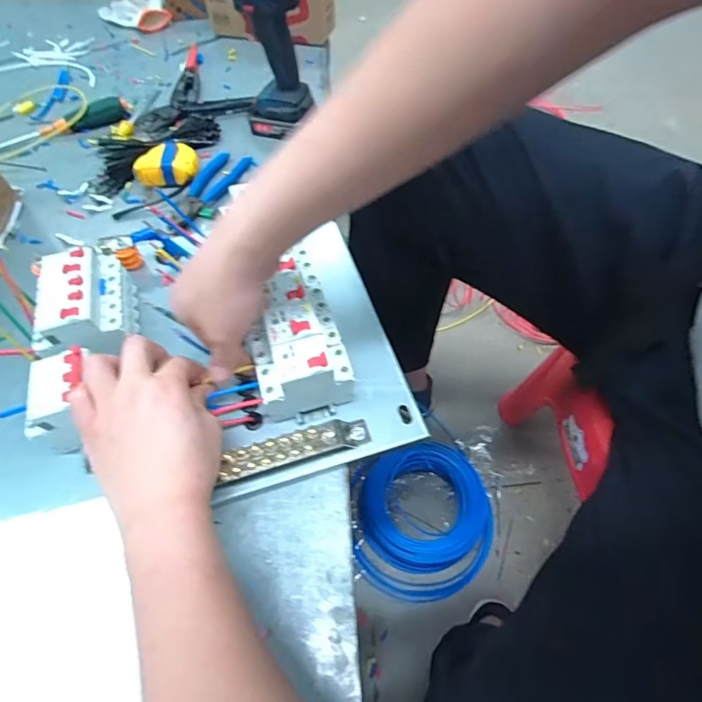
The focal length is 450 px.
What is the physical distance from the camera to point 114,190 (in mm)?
628

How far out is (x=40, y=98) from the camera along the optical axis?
0.781 m

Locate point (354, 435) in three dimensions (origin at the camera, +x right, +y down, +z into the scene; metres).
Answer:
(0.004, 0.075, 0.402)

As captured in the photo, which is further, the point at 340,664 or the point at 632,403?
the point at 632,403

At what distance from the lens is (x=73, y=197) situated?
0.627m

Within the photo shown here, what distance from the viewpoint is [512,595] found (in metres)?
0.735

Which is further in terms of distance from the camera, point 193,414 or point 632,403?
point 632,403

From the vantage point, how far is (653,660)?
290 millimetres

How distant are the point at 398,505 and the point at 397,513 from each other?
0.013 meters

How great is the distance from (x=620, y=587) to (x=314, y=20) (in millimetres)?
997

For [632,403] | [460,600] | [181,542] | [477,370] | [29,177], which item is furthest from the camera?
[477,370]

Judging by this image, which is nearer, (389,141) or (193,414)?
(389,141)

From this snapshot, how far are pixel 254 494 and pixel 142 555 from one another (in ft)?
0.400

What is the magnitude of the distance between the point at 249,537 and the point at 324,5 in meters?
0.938

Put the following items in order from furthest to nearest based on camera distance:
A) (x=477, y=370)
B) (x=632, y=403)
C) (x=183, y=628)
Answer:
(x=477, y=370) > (x=632, y=403) > (x=183, y=628)

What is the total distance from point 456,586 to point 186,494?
602 millimetres

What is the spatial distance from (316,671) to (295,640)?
2.5cm

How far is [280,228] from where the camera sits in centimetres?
29.9

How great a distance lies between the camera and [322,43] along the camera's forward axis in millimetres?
893

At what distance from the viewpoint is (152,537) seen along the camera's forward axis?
0.916 ft

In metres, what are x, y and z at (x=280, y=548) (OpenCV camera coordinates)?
(-0.058, 0.161, 0.368)

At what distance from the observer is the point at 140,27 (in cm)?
95.3

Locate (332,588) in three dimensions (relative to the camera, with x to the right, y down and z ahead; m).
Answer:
(-0.014, 0.183, 0.349)
